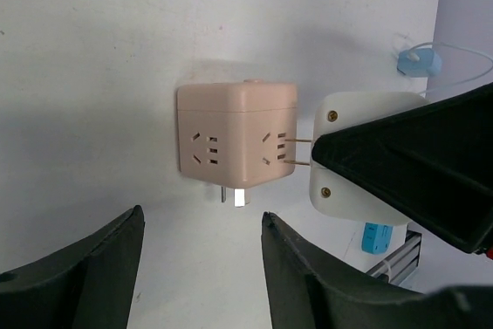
**Question:** After turning the image 90 degrees counterclockwise, is the white adapter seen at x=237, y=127 below or above the blue plug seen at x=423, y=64?
**Answer:** Below

**Question:** In a copy of this image mirrored top-to-bottom, is the light blue power strip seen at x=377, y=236 to the left or right of the white adapter?
**Answer:** Right

**Question:** If a gradient fades the image to black at its top edge, which of the blue plug or the light blue power strip would be dimmed more?
**Answer:** The blue plug

**Question:** To move the light blue power strip farther from the middle of the picture, which way would it have to go, left or right?
**Answer:** Right

**Question:** Flicking between left and right images of a stereo camera here, which would appear to jump more: the blue plug or the white adapter?
**Answer:** The white adapter

**Question:** If the gripper moves right in the camera's view, relative to the blue plug is it heading toward it or away from it?
**Answer:** Toward it

